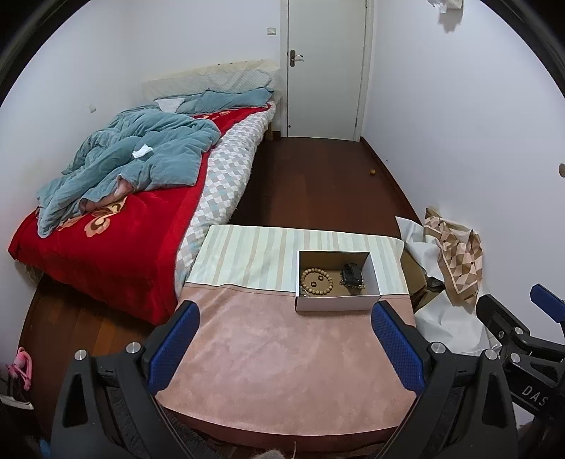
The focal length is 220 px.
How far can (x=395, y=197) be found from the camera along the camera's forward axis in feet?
4.97

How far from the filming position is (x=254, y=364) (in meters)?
0.37

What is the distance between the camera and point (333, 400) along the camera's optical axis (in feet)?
1.04

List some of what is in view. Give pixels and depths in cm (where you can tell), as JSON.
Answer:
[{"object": "bead bracelet", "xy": [317, 281]}, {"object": "desk", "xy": [283, 371], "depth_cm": 36.1}, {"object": "striped cloth", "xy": [247, 261], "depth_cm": 54.2}]

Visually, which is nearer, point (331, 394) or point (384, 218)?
point (331, 394)

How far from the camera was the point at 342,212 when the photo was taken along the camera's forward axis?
136.9 cm

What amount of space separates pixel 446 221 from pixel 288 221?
0.90 meters

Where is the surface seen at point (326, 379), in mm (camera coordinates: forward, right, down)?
(347, 80, 268)

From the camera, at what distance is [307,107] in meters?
2.00

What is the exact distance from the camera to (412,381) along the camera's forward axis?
60 millimetres

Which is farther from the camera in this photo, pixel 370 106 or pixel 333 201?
pixel 370 106

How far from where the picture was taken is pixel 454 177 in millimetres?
821

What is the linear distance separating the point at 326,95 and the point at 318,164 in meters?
0.86

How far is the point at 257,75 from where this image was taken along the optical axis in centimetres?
163.1

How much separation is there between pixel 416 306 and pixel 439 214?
0.51 metres

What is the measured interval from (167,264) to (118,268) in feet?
0.63

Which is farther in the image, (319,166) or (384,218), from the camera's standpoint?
(319,166)

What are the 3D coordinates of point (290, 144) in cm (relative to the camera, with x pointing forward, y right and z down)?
(210.8, 7.0, -98.6)
